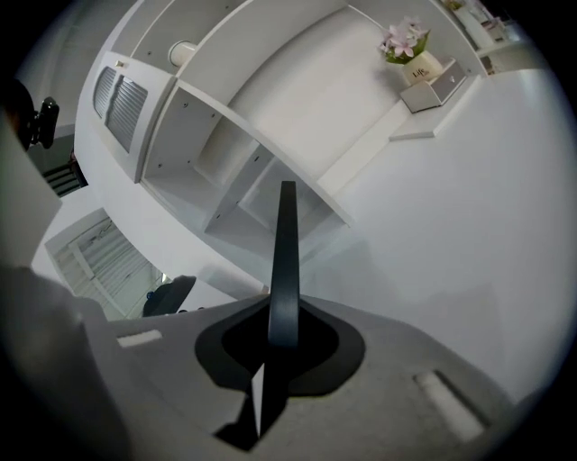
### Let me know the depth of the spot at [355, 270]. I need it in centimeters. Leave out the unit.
19.5

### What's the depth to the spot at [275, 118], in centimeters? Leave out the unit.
38.4

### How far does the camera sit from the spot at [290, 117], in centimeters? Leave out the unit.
37.9

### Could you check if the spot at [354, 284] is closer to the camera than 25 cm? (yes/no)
yes

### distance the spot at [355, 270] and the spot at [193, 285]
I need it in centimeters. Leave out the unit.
68.5

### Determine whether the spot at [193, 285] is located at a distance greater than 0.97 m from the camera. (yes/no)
no

